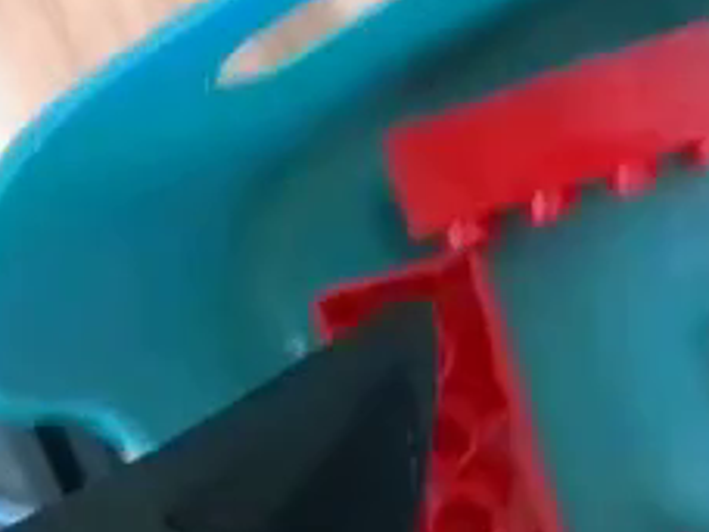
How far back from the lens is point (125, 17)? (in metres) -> 0.224
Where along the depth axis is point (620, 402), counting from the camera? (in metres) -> 0.203
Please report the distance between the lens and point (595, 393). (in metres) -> 0.204
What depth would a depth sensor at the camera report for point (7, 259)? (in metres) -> 0.147
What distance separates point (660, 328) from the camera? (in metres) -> 0.200
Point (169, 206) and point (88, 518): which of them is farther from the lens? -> point (169, 206)
